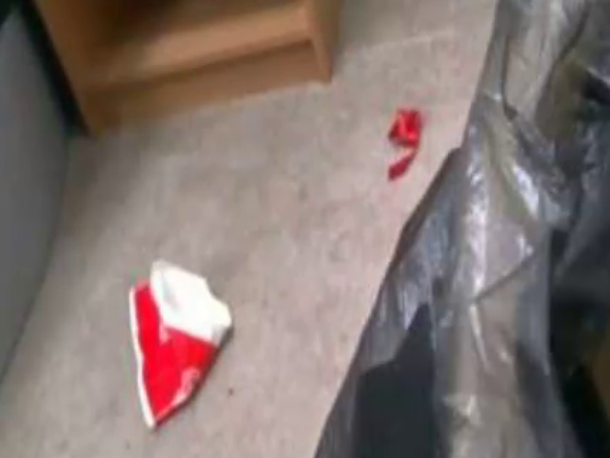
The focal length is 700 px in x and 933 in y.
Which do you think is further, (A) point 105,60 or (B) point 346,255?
(A) point 105,60

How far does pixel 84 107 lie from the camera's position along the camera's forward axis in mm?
1173

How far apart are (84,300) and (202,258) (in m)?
0.144

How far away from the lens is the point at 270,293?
77.4cm

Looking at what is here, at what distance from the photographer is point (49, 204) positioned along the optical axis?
93.5 centimetres

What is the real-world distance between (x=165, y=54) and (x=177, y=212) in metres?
0.308

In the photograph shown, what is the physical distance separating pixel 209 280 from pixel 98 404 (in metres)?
0.158

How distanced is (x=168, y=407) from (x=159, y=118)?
0.454 meters

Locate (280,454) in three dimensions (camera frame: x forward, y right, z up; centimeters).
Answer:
(63.6, -2.1, -15.6)

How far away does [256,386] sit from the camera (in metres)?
0.695

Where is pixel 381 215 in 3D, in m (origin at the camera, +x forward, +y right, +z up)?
(0.804, 0.090, 0.011)

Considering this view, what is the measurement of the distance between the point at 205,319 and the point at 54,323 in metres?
0.199

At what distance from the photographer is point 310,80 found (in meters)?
1.082

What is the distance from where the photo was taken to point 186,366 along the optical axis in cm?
73.4

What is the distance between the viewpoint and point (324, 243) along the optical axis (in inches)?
31.53

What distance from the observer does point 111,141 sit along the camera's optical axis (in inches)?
42.37

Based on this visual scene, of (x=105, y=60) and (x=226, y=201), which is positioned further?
(x=105, y=60)

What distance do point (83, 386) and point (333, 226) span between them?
0.301 m

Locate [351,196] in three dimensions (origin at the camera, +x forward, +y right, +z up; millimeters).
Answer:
(843, 58, 27)

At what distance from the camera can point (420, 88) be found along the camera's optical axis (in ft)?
3.100
